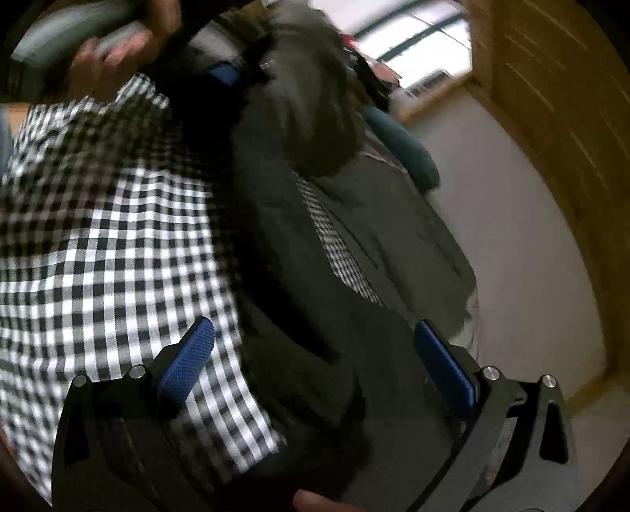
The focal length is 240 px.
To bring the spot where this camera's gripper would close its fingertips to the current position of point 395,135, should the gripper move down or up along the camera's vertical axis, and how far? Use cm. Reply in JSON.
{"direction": "up", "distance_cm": 43.6}

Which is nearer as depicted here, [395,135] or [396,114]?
[395,135]

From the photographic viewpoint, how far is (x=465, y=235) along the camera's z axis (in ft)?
3.399

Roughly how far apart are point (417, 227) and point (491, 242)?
0.803 metres

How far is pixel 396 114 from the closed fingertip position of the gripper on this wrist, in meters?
1.467

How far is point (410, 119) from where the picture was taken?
46.49 inches

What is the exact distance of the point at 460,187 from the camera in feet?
3.432

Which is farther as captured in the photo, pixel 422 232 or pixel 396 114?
pixel 396 114

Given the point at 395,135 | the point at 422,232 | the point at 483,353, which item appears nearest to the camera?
the point at 422,232

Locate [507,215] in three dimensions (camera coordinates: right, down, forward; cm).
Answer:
(95.3, -21.1, 91.1)

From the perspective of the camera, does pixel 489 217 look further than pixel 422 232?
Yes

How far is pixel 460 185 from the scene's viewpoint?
3.439ft

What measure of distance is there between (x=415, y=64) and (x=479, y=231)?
1.315 m

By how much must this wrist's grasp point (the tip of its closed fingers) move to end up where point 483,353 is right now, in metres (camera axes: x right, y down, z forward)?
(0.851, 0.442, 0.810)

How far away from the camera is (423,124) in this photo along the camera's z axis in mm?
1142

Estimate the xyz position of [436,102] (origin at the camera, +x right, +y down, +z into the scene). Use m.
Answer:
(0.703, -0.898, 1.064)

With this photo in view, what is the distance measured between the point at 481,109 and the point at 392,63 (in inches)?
33.21

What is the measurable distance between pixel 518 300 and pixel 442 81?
1288mm

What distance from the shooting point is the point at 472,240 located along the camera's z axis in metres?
1.015

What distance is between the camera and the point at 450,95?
101.7 centimetres

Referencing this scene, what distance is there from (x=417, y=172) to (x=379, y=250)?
17.94 inches

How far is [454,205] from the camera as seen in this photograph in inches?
42.02

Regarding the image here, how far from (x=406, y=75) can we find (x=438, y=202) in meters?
0.997

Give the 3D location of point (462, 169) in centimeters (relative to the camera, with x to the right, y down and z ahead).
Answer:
(77.1, -45.9, 103.5)

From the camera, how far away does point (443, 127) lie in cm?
107.8

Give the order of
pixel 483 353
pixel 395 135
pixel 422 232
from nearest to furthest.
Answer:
pixel 422 232 < pixel 395 135 < pixel 483 353
